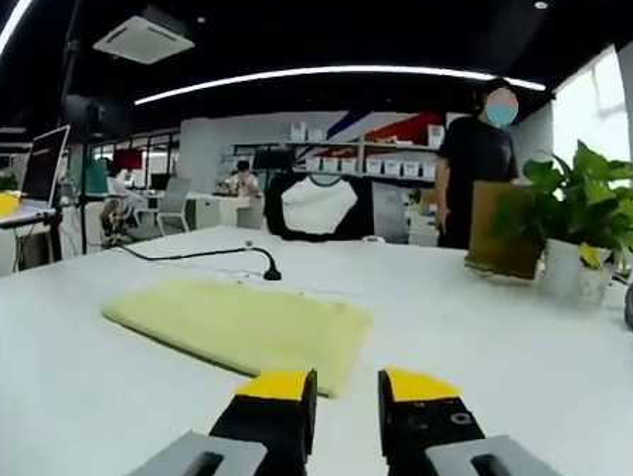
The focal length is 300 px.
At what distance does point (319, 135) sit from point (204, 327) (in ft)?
17.570

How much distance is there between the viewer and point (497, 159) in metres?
1.399

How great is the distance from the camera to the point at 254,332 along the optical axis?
352 mm

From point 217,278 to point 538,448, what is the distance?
0.586 m

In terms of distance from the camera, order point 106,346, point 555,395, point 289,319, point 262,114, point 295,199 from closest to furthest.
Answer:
point 555,395 → point 106,346 → point 289,319 → point 295,199 → point 262,114

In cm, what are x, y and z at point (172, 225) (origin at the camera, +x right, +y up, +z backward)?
(-134.2, 10.6, -254.6)

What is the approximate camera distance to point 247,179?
4.545 metres

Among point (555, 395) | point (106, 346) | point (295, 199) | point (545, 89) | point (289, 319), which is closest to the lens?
point (555, 395)

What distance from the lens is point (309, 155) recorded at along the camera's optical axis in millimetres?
5358

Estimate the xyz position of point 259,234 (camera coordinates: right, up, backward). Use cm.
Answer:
(-21.9, 1.3, -114.3)

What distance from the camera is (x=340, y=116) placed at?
5.218 m

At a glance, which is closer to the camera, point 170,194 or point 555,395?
point 555,395

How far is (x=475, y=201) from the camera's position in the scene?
76.9 centimetres

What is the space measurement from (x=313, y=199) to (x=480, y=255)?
71.9 cm

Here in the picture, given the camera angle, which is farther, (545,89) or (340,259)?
(545,89)

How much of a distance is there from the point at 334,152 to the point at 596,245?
198.55 inches

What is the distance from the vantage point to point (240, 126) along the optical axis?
5733mm

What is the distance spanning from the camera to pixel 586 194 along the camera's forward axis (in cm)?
40.2

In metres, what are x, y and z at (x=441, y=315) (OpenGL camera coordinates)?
(0.201, -0.128, -0.448)

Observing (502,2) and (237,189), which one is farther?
(237,189)

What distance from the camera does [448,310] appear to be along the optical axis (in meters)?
0.463

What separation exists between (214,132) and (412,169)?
4122mm

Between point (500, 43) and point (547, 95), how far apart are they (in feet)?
4.379
